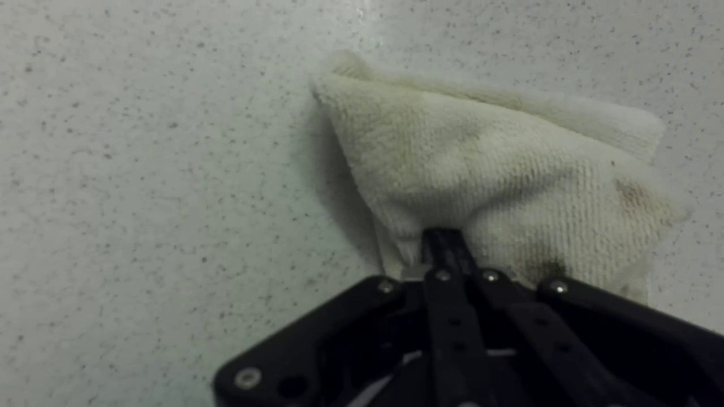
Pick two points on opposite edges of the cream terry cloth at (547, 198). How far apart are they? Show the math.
Actual size: about 12.3 cm
Endpoints: (345, 158), (676, 224)
Size in the image = sqrt((676 - 345)^2 + (224 - 158)^2) = 338 px
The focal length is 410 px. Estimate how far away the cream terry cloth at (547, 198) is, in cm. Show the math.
Depth = focal length * actual size / size in the image = 410 * 12.3 / 338 = 14.9 cm
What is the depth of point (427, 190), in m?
0.147
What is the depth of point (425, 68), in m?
0.184
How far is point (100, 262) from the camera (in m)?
0.165
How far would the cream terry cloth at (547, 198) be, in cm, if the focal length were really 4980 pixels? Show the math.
Depth = focal length * actual size / size in the image = 4980 * 12.3 / 338 = 181.2 cm
